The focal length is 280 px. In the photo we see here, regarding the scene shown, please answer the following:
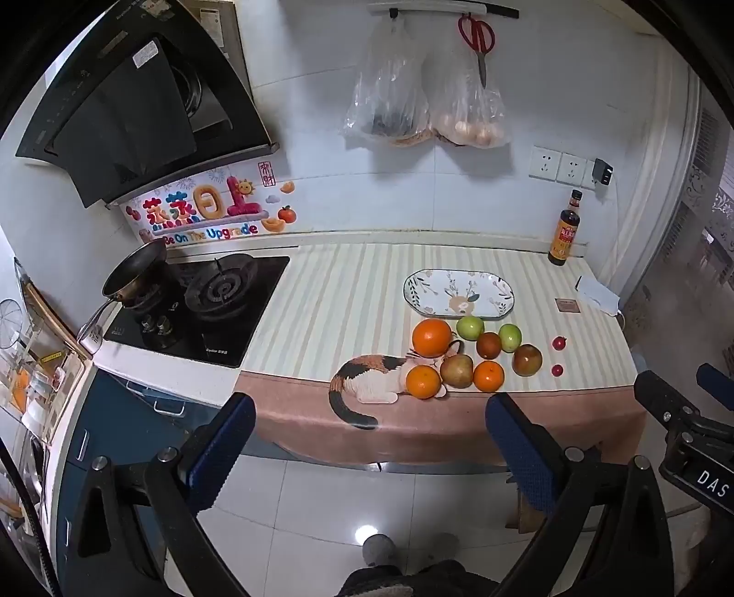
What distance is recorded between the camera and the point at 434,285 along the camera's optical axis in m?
0.71

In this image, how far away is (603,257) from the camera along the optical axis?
69.1 centimetres

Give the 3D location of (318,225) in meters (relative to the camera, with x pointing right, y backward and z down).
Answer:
(-0.161, -0.859, -0.274)

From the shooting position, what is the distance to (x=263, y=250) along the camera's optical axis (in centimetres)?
91.2

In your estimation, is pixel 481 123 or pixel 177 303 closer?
pixel 481 123

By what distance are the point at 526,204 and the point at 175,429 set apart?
67.28 inches

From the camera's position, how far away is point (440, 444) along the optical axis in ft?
1.65

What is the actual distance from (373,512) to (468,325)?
3.095 ft

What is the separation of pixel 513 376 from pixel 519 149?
568 millimetres

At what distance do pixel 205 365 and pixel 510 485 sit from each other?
128.8 centimetres

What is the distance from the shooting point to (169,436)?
3.301 feet

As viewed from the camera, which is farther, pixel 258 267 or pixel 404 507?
pixel 404 507

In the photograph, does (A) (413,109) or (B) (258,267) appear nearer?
(A) (413,109)

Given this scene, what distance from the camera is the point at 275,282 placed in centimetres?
79.1

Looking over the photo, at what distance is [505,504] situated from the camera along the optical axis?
92.3 centimetres

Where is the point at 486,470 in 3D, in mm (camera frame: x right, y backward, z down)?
(514, -1012, 694)

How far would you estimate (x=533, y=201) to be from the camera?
67.8 centimetres
